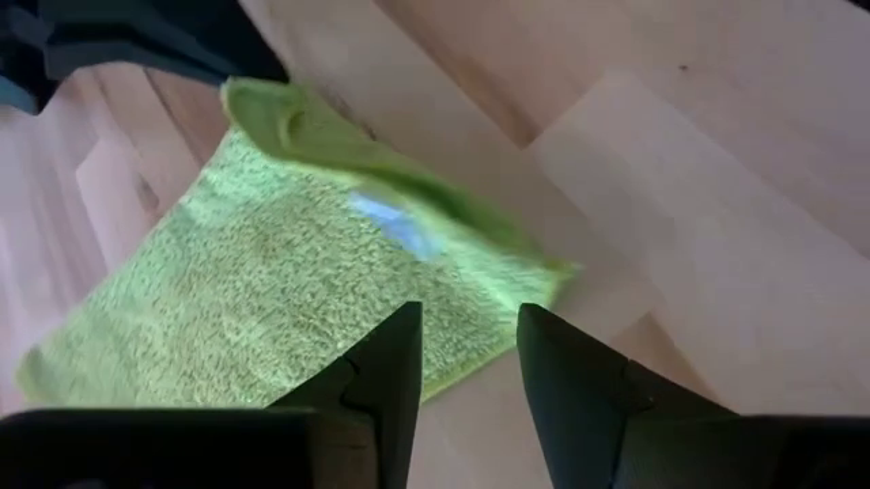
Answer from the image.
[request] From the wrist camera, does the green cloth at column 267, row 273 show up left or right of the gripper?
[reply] Left.
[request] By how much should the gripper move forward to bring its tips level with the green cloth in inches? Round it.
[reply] About 3 inches.
